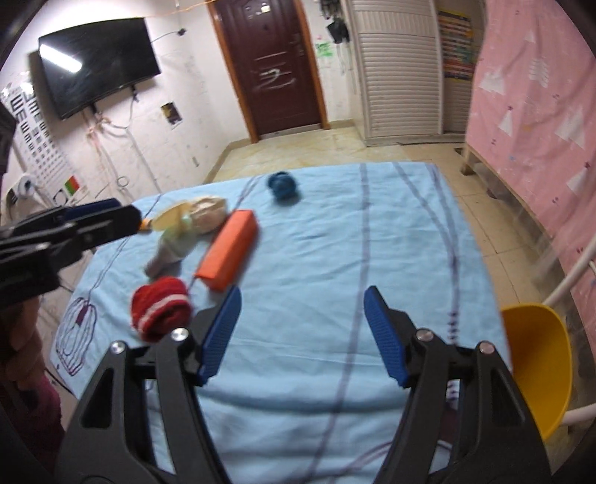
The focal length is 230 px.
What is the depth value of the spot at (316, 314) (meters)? 0.170
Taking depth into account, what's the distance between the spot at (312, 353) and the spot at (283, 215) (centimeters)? 15.7
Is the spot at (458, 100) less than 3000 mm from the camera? yes
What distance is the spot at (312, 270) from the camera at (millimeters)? 201
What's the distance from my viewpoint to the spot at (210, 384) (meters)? 0.136
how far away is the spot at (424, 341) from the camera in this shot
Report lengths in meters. 0.069
